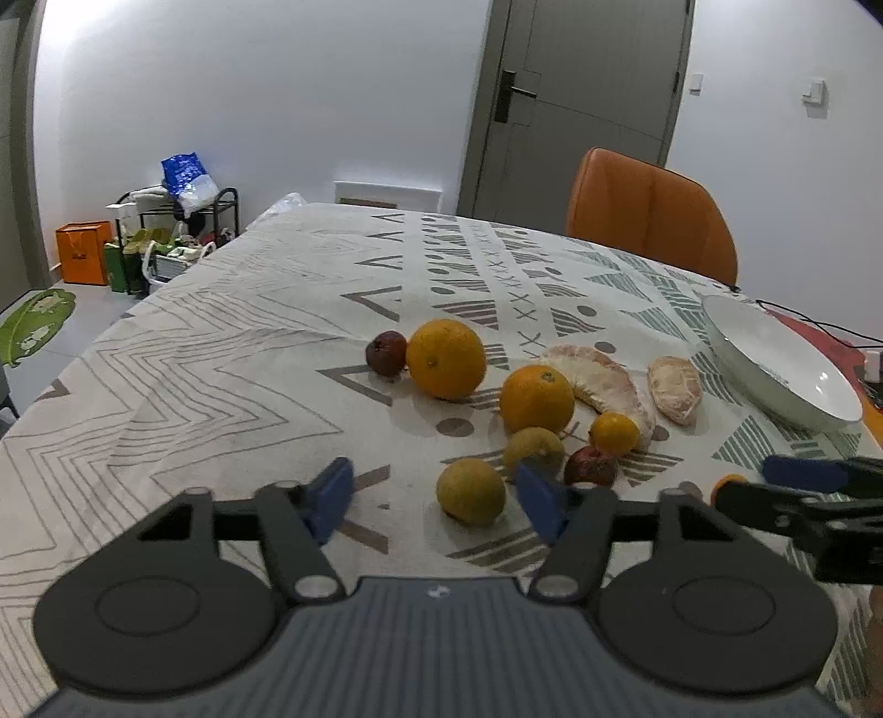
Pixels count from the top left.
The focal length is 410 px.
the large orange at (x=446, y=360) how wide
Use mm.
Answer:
41
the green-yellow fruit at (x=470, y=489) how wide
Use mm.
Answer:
28
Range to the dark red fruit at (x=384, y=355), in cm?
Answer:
22.3
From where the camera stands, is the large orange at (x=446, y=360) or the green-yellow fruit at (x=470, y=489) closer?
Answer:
green-yellow fruit
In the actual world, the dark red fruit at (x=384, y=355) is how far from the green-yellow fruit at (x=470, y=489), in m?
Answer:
0.099
